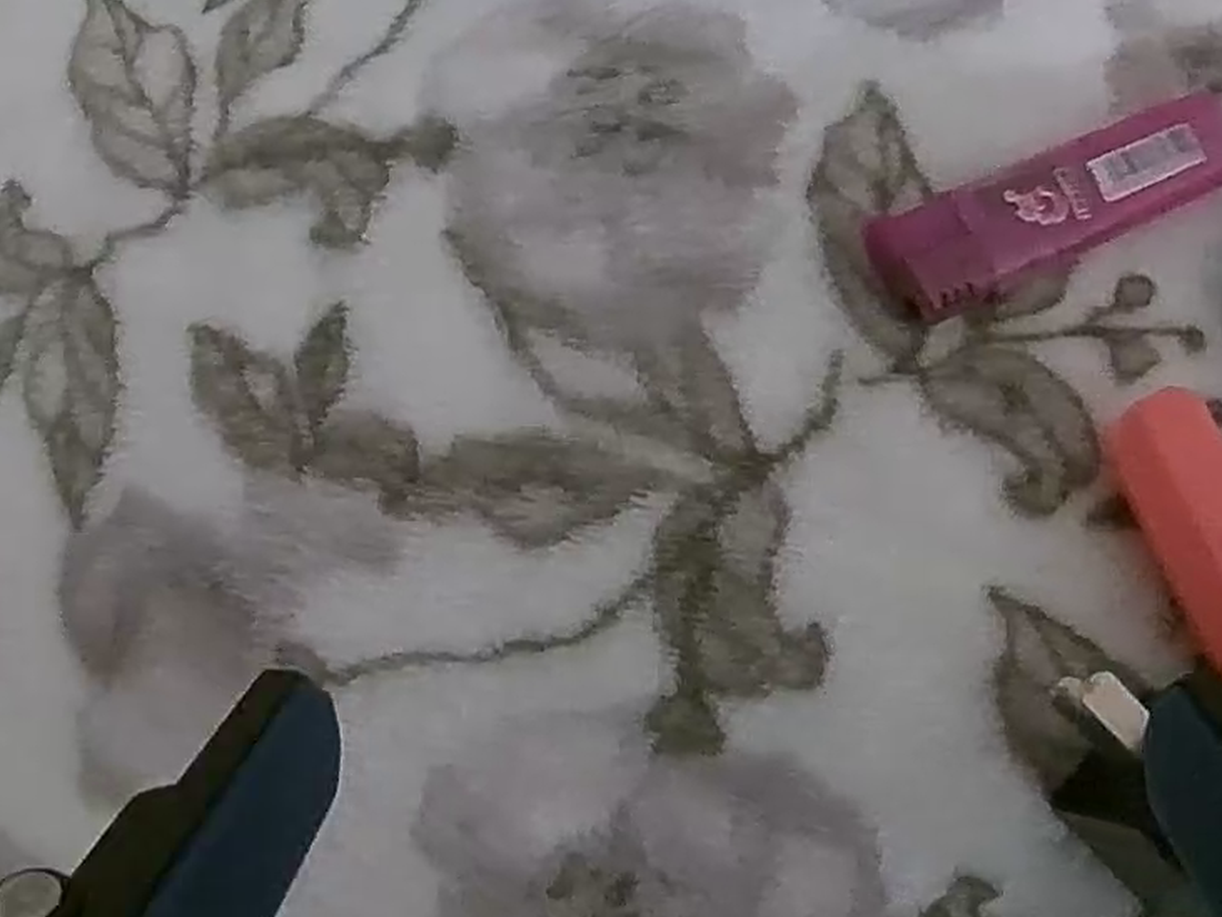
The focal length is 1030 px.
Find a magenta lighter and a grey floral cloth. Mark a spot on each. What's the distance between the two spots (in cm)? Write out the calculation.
Magenta lighter: pixel (949, 254), depth: about 16.6 cm
Grey floral cloth: pixel (216, 111), depth: about 16.7 cm
Offset across the image: about 13.4 cm
Depth offset = 16.7 - 16.6 = 0.1 cm
Straight-line distance = sqrt(offset across the image^2 + depth offset^2) = sqrt(13.4^2 + 0.1^2) = 13.4 cm
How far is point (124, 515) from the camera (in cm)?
14.8
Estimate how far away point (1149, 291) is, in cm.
17.9
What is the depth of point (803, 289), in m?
0.170
